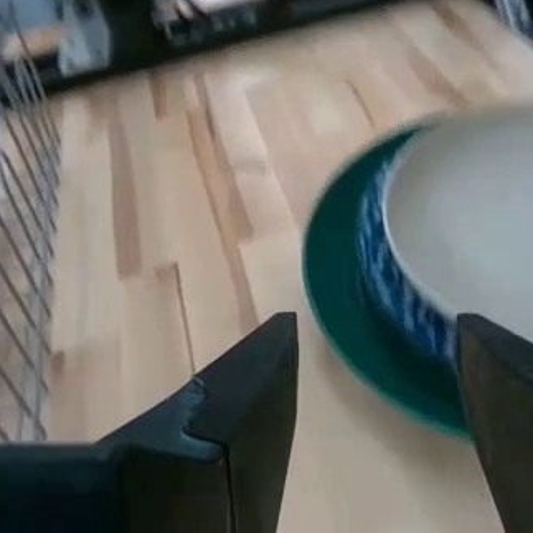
State the distance between the gripper fingertips and the dark green plate near (411, 378). Measure in millimetres. A rough figure will do. Number only.
164
